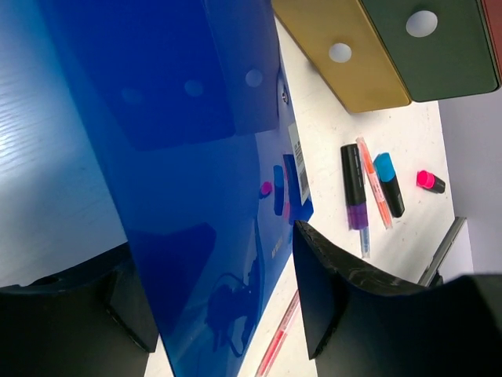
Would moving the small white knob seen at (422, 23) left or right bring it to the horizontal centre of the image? left
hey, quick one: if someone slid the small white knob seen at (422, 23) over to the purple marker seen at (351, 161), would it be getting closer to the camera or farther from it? farther
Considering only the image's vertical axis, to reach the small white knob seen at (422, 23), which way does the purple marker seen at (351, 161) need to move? up
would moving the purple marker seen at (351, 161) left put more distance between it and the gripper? no
